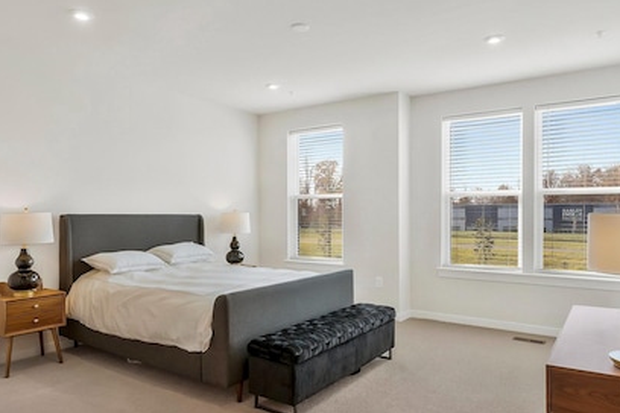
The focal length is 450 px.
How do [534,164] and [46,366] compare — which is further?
[534,164]

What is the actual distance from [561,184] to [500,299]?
136 cm

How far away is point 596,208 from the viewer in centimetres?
445

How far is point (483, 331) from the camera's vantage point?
4.79m

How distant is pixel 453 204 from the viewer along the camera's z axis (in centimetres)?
529

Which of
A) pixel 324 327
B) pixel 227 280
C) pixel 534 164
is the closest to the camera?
pixel 324 327

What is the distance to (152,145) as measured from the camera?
5.10 metres

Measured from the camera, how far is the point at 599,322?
228 centimetres

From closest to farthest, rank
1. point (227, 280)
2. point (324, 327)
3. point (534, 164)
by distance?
point (324, 327) < point (227, 280) < point (534, 164)

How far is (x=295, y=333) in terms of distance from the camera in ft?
10.2

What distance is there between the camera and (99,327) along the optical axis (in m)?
3.74

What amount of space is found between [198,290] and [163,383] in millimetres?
759

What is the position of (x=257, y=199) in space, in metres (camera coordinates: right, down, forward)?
(-0.76, -0.10, 6.55)

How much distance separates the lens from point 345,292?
4.17 m

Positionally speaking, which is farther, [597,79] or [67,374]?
[597,79]

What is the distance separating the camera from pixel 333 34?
3.59 meters

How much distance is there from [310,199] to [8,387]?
12.8ft

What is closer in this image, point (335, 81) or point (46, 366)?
point (46, 366)

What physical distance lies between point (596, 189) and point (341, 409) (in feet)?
11.0

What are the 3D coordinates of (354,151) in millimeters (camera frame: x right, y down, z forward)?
(558, -687, 5611)

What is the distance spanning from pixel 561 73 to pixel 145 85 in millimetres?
4378

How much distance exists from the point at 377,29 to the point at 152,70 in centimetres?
234

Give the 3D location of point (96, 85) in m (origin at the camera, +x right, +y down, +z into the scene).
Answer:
(-2.16, -1.22, 4.60)
